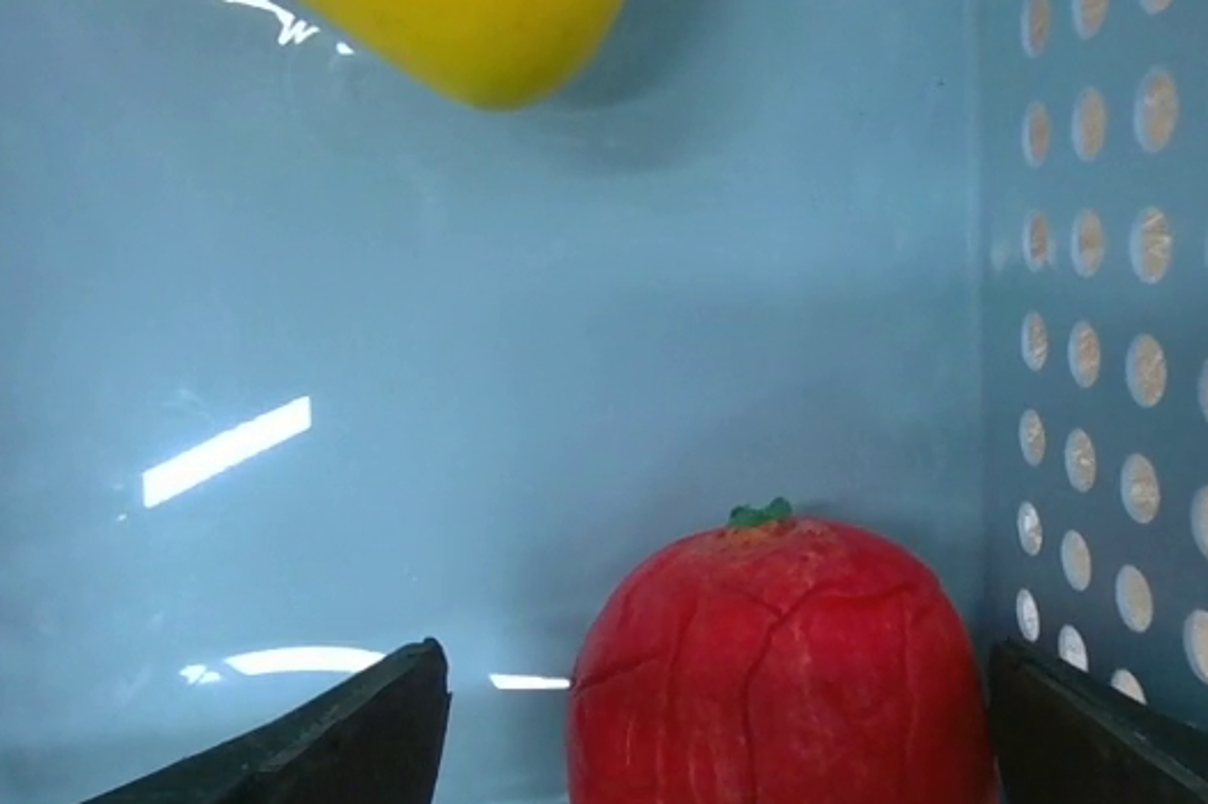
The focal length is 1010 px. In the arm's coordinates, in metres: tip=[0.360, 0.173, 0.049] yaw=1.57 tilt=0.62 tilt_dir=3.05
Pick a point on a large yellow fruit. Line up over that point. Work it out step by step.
Large yellow fruit: at (485, 10)
Where the gripper would land: (717, 679)
Error right in the picture ≈ -0.027 m
Error up in the picture ≈ 0.087 m
Picture right, in the arm's axes = (cos(yaw), sin(yaw)) = (cos(1.57), sin(1.57)) = (0.001, 1.000)
Picture up, in the arm's axes = (-sin(yaw), cos(yaw)) = (-1.000, 0.001)
Move = error right × picture right + error up × picture up = -0.027 × (0.001, 1.000) + 0.087 × (-1.000, 0.001) = (-0.087, -0.027) m
Goal = tip + move = (0.360, 0.173) + (-0.087, -0.027) = (0.273, 0.146) m
Length of the move = √((-0.087)² + (-0.027)²) = 0.091 m
Lined up already (within 0.02 m)? 0.091 ≥ 0.02, so no
